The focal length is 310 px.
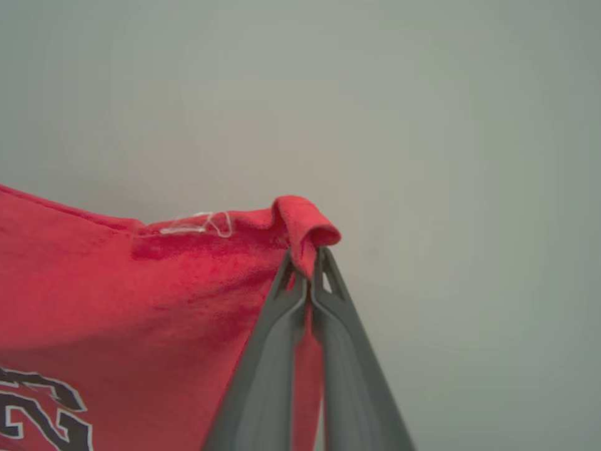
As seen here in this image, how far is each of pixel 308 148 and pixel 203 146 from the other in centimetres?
10.3

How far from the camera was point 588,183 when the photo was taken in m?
0.269

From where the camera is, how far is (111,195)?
331mm

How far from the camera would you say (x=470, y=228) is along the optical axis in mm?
284

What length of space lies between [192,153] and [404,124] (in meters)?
0.204

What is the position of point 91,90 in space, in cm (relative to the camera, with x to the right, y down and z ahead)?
(-21.7, -14.0, 31.0)

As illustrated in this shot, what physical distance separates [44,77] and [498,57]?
457 mm

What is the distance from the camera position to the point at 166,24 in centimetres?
33.0

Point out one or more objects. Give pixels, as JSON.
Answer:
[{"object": "garment", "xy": [86, 294]}]

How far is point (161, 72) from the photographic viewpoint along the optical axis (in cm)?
32.2

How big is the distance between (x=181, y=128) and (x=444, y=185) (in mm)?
248

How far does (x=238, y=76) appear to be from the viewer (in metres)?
0.318

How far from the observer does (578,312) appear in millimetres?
301

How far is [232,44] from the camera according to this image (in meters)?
0.322

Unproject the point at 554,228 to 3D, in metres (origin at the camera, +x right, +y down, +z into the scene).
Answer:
(0.227, 0.003, 0.271)
